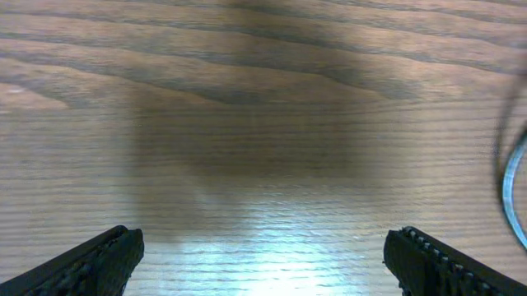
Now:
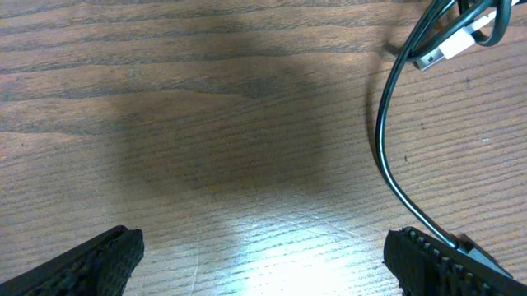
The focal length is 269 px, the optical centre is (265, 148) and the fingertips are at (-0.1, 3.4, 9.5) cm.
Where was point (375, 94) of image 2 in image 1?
[511, 118]
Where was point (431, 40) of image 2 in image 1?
out of view
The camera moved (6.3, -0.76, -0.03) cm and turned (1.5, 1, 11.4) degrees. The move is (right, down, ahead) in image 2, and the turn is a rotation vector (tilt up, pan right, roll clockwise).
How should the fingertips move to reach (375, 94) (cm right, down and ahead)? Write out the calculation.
Match in image 1: (511, 118)
Lens distortion: small
With the camera's turn undone = (511, 118) rotated by (-1.5, -1, -11.4) degrees = (492, 79)
Shift in x = 492 - 375 = 117 px
Pixels from centre = 492 - 265 = 227 px
Depth = (focal length × move right - pixels from centre × move ahead) / shift = (269 × 6.3 - 227 × (-0.03)) / 117 = (1694.7 - (-6.81)) / 117 = 1701.51 / 117 = 14.5 cm
Right of the camera = (x - centre x) × depth / focal length = (375 - 265) × 14.5 / 269 = 5.9 cm
Down from the camera = (y - centre y) × depth / focal length = (94 - 148) × 14.5 / 269 = -2.9 cm
Offset = (right, down, depth) - fingertips = (5.9, -2.9, 14.5) - (-0.1, 3.4, 9.5) = (6.0, -6.3, 5.0) cm
Between the fingers? no
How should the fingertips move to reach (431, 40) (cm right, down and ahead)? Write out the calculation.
Match in image 1: out of view, so can't triangulate
Depth by eye ≈ 13.4 cm
Right of the camera = (x - centre x) × depth / focal length = (431 - 265) × 13.4 / 269 = 8.3 cm
Down from the camera = (y - centre y) × depth / focal length = (40 - 148) × 13.4 / 269 = -5.4 cm
Offset = (right, down, depth) - fingertips = (8.3, -5.4, 13.4) - (-0.1, 3.4, 9.5) = (8.4, -8.8, 3.9) cm
Between the fingers? no
